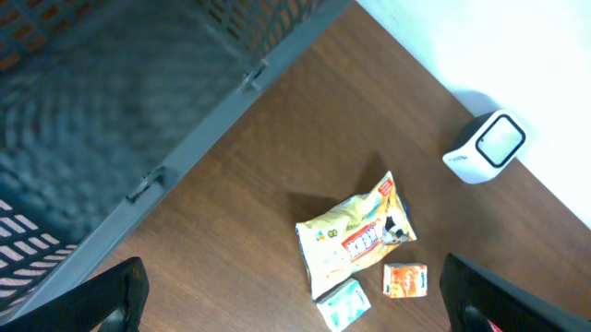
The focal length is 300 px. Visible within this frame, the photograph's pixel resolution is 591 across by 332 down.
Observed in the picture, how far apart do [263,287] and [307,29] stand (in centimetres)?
38.3

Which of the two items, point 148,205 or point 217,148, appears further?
point 217,148

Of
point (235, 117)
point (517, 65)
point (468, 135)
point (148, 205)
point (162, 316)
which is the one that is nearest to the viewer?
point (148, 205)

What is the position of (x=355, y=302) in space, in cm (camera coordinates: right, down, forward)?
(9.4, 21.9, 48.0)

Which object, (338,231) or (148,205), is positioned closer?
(148,205)

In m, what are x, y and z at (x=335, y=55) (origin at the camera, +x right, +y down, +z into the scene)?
(0.073, -0.208, 0.559)

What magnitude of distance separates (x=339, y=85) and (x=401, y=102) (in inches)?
5.27

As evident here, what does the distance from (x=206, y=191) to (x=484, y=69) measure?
0.536 metres

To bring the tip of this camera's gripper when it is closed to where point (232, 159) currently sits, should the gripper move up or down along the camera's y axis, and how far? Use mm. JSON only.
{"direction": "up", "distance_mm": 46}

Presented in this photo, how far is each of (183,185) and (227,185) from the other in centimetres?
6.6

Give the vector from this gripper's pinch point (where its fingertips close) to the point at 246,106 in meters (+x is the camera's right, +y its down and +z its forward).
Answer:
(-0.035, -0.076, 0.117)

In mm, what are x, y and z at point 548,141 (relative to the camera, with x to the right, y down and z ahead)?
(494, -50, 583)

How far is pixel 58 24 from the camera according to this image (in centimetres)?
38.1

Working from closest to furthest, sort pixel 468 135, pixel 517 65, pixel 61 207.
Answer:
pixel 61 207 → pixel 517 65 → pixel 468 135

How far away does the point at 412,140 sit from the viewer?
1.917ft

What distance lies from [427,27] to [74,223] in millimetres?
644

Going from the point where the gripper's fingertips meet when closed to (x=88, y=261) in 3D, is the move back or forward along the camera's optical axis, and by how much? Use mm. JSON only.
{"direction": "forward", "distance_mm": 70}

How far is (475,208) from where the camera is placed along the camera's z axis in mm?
608

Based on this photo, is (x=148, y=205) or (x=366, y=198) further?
(x=366, y=198)

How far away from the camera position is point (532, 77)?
50.3cm

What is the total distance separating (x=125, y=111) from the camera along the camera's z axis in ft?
1.360

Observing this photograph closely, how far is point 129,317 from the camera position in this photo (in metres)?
0.086

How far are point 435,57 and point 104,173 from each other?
60.7cm

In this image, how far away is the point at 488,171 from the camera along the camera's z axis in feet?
1.812

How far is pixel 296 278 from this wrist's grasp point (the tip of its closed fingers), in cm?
41.6

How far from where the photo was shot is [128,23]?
43.0 centimetres

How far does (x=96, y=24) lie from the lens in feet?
1.356
